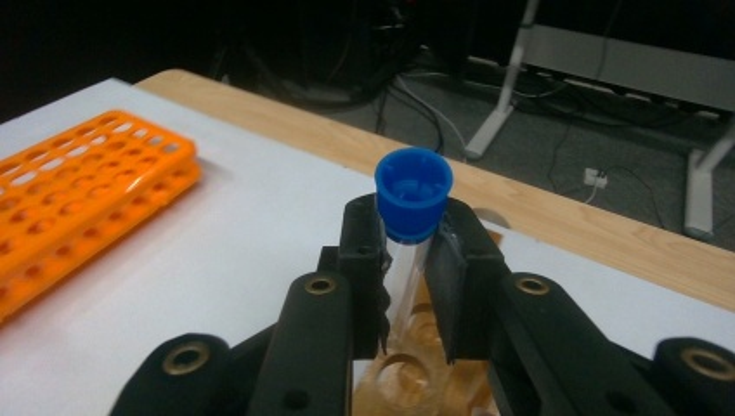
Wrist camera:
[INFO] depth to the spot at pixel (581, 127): 1.620 m.
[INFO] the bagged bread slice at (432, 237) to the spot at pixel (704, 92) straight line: Not found.
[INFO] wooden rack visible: 1.
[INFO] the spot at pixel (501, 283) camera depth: 0.072 m.
